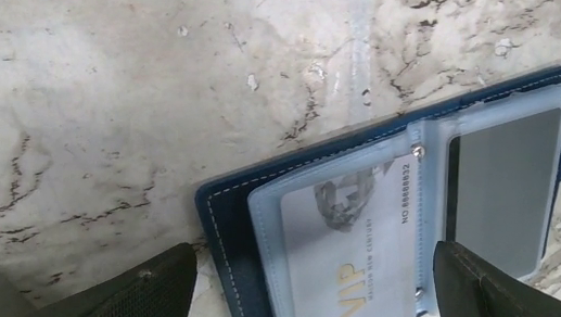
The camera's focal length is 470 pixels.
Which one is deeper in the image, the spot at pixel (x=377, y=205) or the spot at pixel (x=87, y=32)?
the spot at pixel (x=377, y=205)
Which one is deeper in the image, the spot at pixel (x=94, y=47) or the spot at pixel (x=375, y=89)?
the spot at pixel (x=375, y=89)
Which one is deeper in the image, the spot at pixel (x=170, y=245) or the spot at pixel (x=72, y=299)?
the spot at pixel (x=170, y=245)
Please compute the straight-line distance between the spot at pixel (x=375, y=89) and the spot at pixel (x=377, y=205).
~1.6 inches
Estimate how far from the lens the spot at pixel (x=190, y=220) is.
~5.9 inches
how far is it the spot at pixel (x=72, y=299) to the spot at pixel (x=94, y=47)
~2.4 inches
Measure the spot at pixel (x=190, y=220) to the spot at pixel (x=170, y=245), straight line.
~0.4 inches
